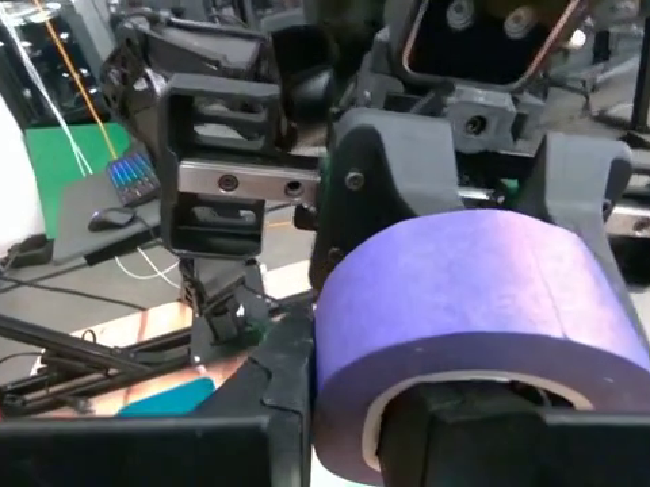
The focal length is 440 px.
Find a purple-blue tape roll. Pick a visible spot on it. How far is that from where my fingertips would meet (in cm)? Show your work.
Where the fingertips would meet: at (341, 319), depth: about 10.9 cm
Purple-blue tape roll: at (470, 298), depth: about 6.5 cm
Forward = object depth - fingertip depth = 6.5 - 10.9 = -4.4 cm
Right of the fingertips: about 1.5 cm
Down from the fingertips: about -1.1 cm
Distance = sqrt(forward^2 + right^2 + down^2) = sqrt((-4.4)^2 + 1.5^2 + (-1.1)^2) = 4.8 cm
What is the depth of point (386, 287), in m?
0.072
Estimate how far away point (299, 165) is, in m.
0.143
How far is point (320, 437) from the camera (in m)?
0.081
